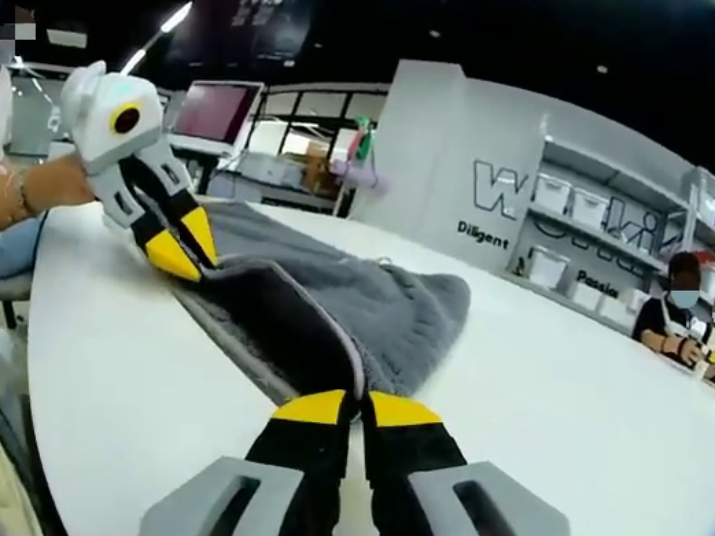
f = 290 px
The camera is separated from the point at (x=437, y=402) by 0.17m.
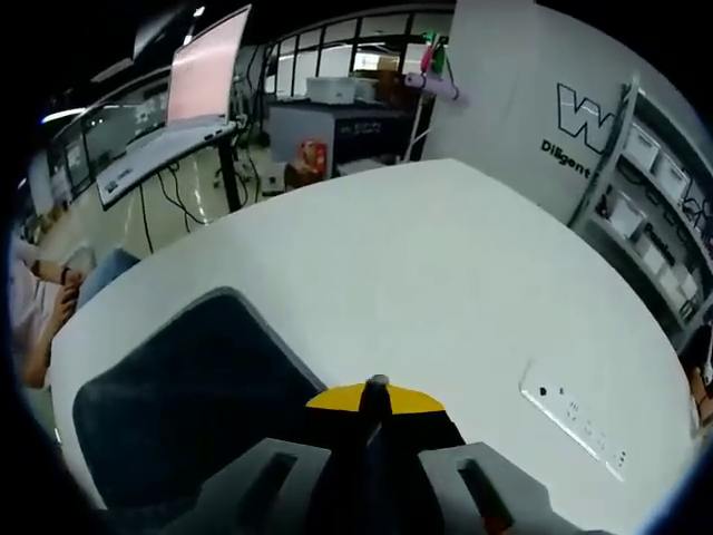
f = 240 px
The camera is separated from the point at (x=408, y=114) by 1.89m.
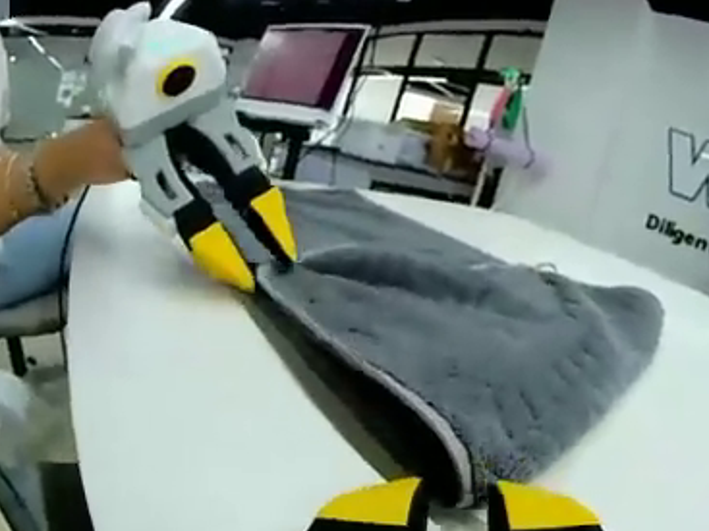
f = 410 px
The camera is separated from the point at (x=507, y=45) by 3.61m.
